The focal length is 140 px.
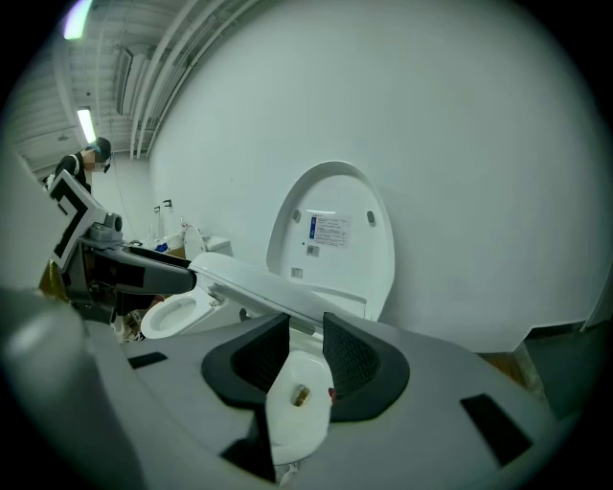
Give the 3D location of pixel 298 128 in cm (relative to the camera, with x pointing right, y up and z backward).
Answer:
(-2.8, 49.1, -53.4)

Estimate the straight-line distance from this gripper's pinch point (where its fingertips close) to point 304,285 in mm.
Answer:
458

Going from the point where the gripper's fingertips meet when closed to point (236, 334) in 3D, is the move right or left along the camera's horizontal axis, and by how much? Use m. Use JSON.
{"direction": "left", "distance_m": 0.031}

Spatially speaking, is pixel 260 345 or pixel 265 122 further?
pixel 265 122

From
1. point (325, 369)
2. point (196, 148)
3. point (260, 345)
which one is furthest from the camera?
point (196, 148)

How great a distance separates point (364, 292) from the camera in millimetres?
453

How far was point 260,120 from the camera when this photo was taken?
2.005 feet

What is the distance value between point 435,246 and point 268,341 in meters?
0.58

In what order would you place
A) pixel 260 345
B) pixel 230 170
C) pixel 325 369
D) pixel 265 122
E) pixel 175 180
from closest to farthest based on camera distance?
pixel 260 345, pixel 325 369, pixel 265 122, pixel 230 170, pixel 175 180

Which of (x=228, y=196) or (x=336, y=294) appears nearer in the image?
(x=336, y=294)

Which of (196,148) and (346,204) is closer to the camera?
(346,204)

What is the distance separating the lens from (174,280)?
10.9 centimetres

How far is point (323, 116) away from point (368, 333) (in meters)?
0.69

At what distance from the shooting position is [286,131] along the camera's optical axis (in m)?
0.56

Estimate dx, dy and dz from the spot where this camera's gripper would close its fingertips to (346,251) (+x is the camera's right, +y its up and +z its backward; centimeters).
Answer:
(14.7, 2.0, -36.8)

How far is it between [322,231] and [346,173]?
217mm

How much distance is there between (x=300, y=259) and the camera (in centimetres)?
54.7

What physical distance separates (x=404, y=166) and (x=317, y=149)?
0.33 metres

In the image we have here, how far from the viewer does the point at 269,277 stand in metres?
0.12

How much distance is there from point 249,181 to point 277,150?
24.3 cm

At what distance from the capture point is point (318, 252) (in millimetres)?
517

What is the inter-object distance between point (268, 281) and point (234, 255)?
1007 millimetres

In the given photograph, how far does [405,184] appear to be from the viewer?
0.41 metres

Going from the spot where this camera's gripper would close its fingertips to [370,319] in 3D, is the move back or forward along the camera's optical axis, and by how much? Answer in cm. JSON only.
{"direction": "forward", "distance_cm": 31.6}

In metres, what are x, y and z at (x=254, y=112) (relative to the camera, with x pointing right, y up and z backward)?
(-0.278, 0.714, -0.615)

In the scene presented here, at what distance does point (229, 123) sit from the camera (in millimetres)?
724

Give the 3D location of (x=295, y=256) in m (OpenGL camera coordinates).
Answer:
(-0.036, -0.056, -0.554)
